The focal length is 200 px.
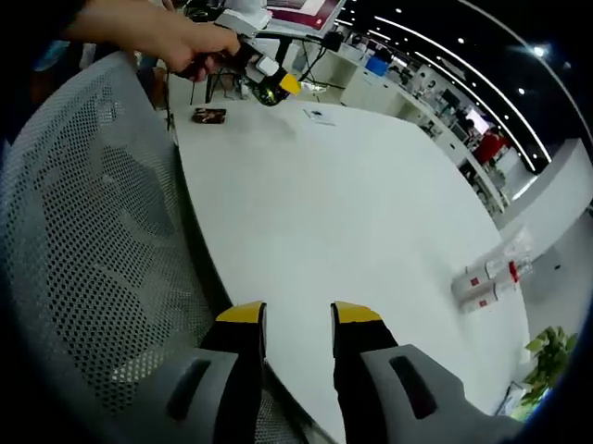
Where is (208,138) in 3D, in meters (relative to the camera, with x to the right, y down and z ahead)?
(-0.143, -0.127, 0.268)

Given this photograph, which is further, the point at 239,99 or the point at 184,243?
the point at 239,99

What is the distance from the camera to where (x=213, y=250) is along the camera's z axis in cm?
18.5

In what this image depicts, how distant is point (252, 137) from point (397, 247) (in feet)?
0.959

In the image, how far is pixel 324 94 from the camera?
8.897ft

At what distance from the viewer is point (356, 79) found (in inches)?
90.16

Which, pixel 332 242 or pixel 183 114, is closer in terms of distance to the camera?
pixel 332 242

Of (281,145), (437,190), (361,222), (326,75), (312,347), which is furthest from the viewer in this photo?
(326,75)

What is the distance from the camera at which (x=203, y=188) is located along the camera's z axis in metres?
0.218

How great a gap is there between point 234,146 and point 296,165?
0.327ft

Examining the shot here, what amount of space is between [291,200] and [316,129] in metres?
0.213

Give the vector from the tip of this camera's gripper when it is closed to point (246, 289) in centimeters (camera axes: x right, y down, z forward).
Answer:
(-6.2, 1.2, 4.8)

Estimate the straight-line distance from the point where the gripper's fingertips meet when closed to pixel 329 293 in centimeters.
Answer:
8.1

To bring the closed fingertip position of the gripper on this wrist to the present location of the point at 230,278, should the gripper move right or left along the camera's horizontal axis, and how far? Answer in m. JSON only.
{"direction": "left", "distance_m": 0.077}

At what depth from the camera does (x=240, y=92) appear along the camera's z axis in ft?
5.738

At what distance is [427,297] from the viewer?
24.1 cm

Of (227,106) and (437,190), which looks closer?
(227,106)

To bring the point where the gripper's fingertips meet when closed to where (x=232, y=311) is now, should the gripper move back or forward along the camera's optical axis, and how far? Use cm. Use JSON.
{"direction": "back", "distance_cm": 3.6}

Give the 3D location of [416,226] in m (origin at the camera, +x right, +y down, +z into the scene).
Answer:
(0.223, 0.014, 0.323)

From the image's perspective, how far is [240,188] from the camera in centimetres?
23.7

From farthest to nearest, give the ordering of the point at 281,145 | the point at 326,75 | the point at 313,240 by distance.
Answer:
the point at 326,75 → the point at 281,145 → the point at 313,240

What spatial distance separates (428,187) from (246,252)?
49.4 cm

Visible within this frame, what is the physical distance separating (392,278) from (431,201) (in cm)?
29.2

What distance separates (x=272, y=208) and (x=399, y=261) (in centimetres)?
19.9

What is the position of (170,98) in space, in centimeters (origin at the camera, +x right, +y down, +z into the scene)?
(-112.3, -105.2, 119.6)

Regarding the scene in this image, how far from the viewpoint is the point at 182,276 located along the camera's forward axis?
0.157 metres

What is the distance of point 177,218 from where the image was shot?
192 mm
